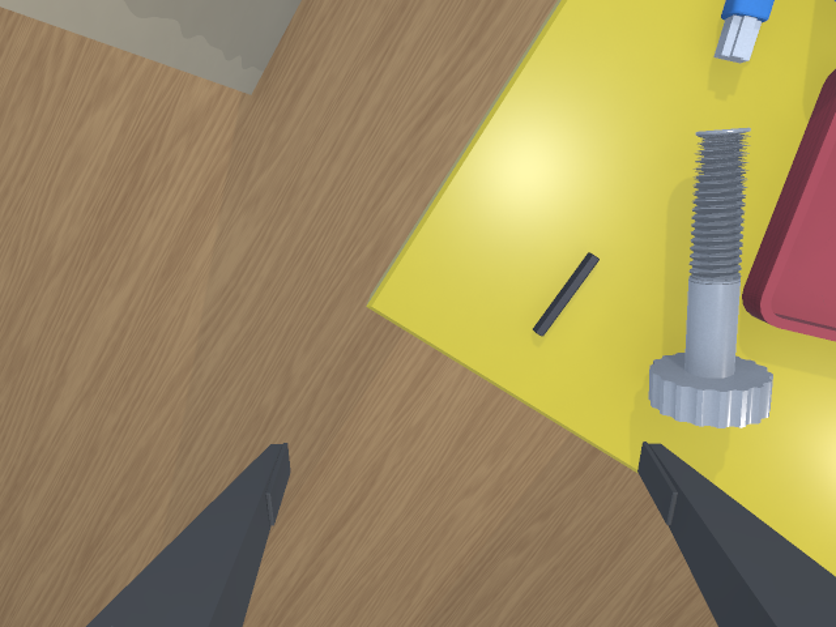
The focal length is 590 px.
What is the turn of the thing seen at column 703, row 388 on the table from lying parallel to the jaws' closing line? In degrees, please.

86

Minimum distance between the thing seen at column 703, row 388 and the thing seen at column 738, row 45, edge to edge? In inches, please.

1.1

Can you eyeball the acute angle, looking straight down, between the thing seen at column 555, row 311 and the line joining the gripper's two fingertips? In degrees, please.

57

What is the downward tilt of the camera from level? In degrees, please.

75

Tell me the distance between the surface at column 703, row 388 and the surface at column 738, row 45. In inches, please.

5.4

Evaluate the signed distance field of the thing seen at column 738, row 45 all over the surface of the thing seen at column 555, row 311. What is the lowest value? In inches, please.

3.6

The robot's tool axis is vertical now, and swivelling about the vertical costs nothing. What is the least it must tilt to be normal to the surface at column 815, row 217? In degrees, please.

0

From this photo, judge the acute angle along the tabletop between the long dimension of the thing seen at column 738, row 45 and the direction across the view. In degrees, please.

79

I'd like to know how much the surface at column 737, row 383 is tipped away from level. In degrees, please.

90

